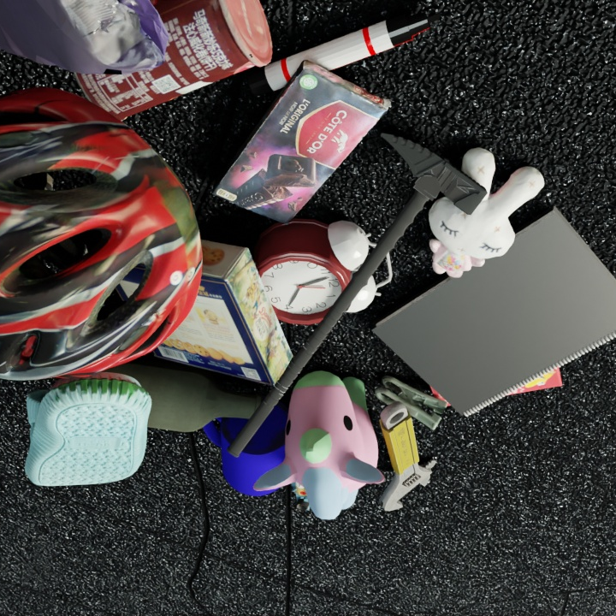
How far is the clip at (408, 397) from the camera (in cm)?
83.7
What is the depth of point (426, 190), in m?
0.661
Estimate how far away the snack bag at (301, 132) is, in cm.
62.0
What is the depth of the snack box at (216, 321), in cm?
71.1
